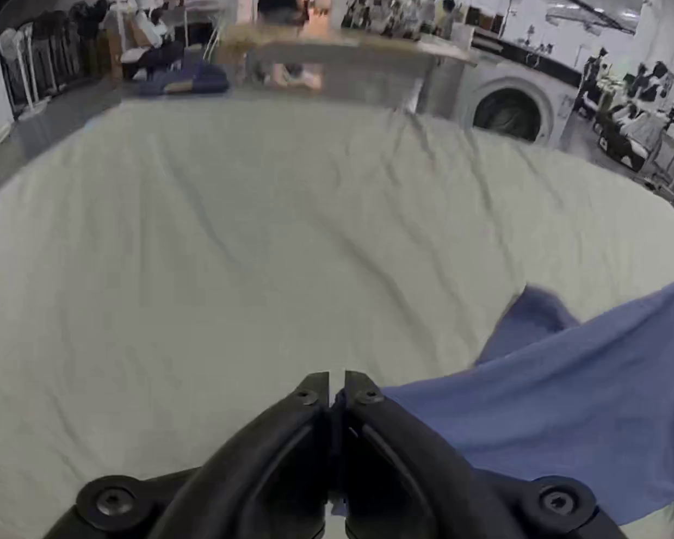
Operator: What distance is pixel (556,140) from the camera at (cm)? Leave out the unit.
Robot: 119.3
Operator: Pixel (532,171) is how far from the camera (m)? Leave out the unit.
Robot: 0.643
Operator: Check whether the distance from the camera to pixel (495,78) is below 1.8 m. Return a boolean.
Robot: true
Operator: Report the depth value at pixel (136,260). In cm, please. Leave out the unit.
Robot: 32.4
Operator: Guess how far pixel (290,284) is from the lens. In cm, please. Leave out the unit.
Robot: 34.2
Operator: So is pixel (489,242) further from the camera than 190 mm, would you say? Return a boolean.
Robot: true
